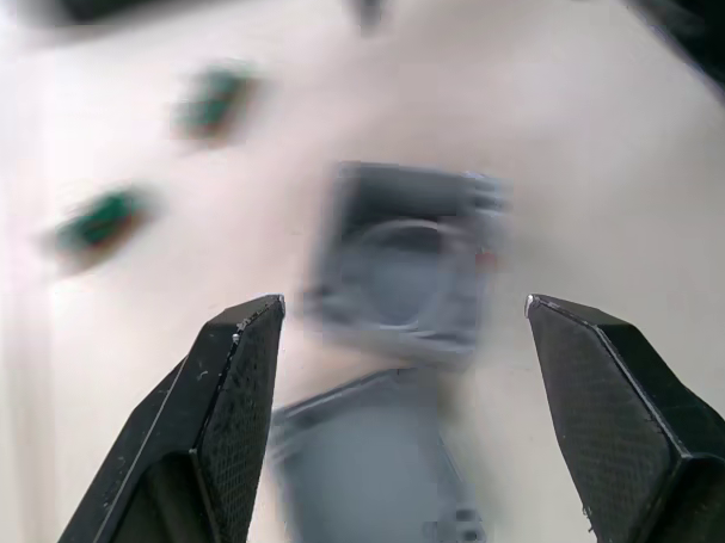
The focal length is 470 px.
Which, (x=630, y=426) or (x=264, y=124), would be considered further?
(x=264, y=124)

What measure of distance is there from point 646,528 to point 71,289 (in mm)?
290

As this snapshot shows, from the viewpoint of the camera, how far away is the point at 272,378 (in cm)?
9.5

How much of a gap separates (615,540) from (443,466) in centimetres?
13.6

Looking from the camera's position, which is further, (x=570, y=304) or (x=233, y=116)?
(x=233, y=116)

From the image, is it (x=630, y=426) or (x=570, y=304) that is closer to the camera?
(x=630, y=426)

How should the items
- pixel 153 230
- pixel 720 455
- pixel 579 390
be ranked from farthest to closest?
pixel 153 230, pixel 579 390, pixel 720 455

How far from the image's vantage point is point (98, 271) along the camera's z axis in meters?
0.267

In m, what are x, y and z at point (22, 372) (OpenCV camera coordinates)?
(-0.185, 0.055, 0.253)

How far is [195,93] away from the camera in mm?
312

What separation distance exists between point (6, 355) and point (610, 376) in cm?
30.4

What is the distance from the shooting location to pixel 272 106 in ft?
0.976

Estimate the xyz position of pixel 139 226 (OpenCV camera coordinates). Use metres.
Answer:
(-0.130, -0.027, 0.273)

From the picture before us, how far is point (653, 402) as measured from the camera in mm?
63

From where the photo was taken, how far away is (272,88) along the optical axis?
30.4 centimetres

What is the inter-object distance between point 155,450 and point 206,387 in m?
0.010

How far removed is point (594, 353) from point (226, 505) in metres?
0.060

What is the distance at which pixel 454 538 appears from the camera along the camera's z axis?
18.4 centimetres

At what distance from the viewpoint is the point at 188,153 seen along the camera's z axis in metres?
0.291

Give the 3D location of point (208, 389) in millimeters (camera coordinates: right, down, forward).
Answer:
(-21, 16, 64)

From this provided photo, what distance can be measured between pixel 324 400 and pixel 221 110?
19.8 centimetres

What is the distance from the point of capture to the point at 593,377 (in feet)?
0.244

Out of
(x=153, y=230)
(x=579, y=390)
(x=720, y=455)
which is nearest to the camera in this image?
(x=720, y=455)
